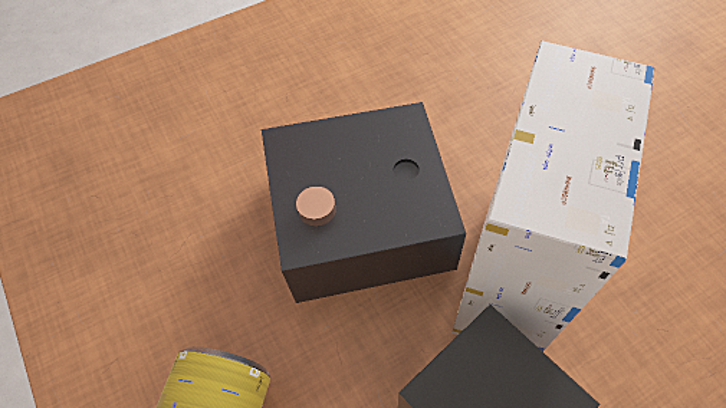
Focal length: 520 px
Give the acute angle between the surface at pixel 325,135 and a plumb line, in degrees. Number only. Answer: 90
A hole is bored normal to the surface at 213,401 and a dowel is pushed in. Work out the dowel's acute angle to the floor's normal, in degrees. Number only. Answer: 21
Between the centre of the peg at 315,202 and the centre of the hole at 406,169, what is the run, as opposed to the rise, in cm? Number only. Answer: 7.7
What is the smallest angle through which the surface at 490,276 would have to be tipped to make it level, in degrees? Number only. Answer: 90
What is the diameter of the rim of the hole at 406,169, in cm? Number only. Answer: 2.0
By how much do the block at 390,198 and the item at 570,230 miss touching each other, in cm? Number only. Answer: 1.1
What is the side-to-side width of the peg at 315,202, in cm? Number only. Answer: 2.8
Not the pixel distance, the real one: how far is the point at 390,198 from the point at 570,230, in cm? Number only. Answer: 17.3
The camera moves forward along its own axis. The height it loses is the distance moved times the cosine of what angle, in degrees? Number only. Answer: 32
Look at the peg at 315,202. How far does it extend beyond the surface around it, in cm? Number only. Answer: 1.1
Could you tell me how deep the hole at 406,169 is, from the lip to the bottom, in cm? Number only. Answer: 0.4
